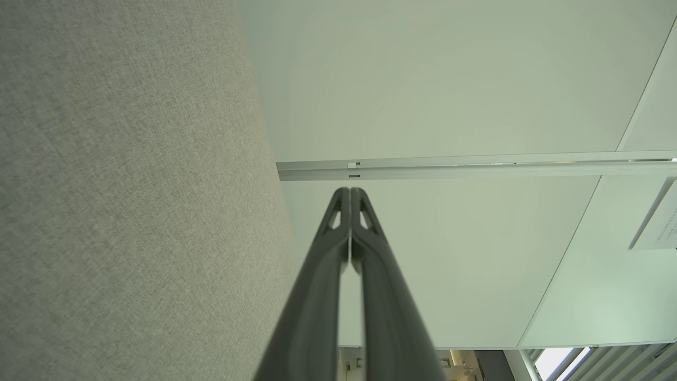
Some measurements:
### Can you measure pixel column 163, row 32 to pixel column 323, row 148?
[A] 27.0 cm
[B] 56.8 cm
B

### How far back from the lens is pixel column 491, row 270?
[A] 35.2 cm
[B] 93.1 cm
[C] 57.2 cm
B

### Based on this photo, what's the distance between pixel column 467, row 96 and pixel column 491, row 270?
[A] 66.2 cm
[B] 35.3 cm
A

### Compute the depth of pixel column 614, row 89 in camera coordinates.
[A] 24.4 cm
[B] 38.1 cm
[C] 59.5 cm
C

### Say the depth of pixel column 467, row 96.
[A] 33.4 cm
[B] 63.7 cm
B

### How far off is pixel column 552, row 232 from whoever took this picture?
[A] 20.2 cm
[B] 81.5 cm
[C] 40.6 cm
B

